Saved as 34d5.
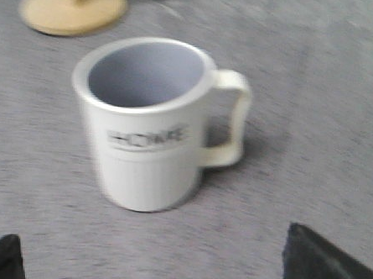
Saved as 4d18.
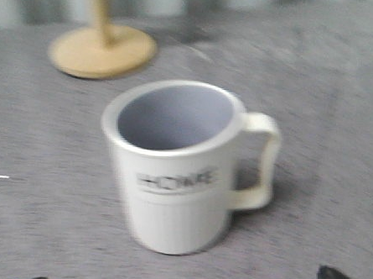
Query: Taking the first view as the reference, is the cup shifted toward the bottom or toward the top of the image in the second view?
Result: toward the bottom
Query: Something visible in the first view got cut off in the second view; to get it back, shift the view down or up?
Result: down
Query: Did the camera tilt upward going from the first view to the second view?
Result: yes
